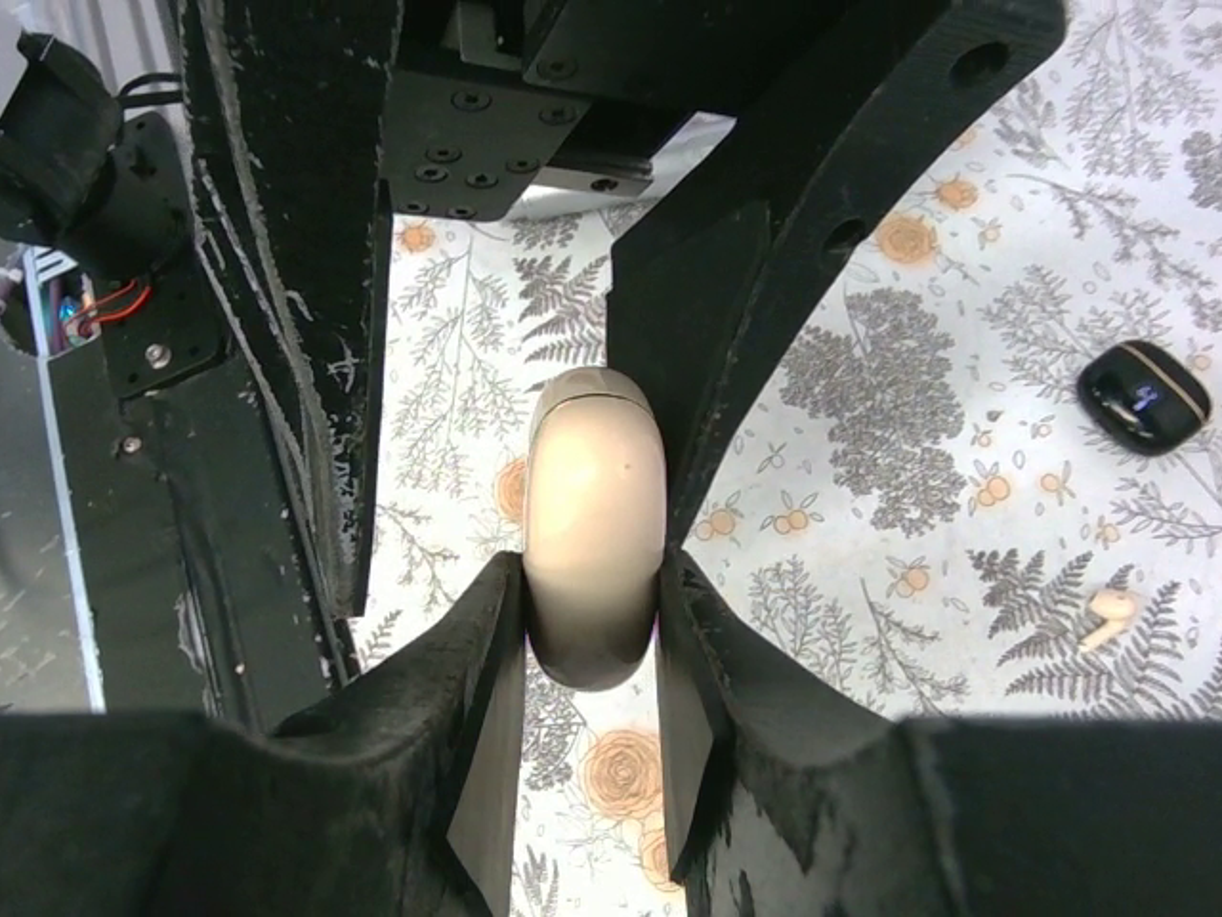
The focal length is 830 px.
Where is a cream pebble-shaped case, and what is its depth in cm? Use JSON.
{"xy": [592, 526], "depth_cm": 12.3}
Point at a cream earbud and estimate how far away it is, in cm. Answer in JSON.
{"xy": [1110, 612], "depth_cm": 36.6}
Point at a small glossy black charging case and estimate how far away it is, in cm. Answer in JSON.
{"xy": [1144, 396], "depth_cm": 37.6}
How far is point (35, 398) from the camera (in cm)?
49.7
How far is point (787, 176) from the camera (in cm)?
12.5
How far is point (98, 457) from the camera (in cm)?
47.4
